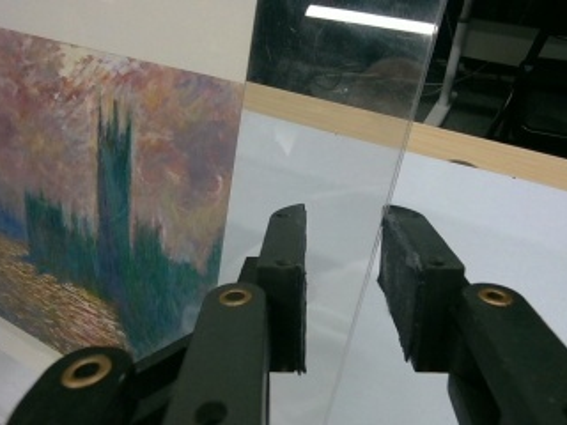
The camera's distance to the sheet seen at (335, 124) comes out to 9.3 centimetres.
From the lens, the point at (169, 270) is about 13.9 centimetres away.
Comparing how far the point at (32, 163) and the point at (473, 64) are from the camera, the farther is the point at (473, 64).
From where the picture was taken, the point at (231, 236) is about 11.9 centimetres away.
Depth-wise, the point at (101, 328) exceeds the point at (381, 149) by 8.0 centimetres.
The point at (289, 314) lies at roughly 7.5 centimetres from the camera.
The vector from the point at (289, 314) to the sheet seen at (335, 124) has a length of 4.6 centimetres.
